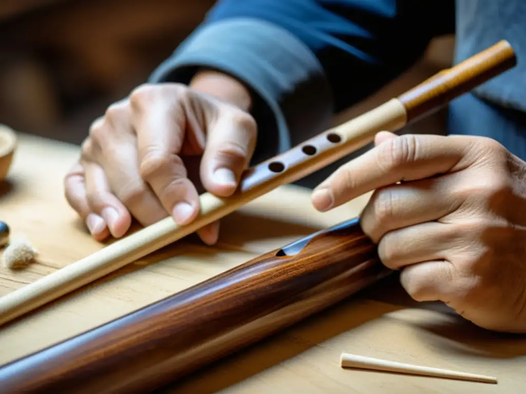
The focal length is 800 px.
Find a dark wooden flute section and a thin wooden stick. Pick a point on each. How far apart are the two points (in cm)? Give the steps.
Dark wooden flute section: pixel (458, 80), depth: about 44.7 cm
Thin wooden stick: pixel (408, 369), depth: about 37.2 cm
Difference in the image plane: about 15.1 cm
Depth difference = 44.7 - 37.2 = 7.5 cm
Total distance = sqrt(difference in the image plane^2 + depth difference^2) = sqrt(15.1^2 + 7.5^2) = 16.9 cm
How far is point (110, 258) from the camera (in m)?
0.418
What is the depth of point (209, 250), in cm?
44.7
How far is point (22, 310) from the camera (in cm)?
39.8
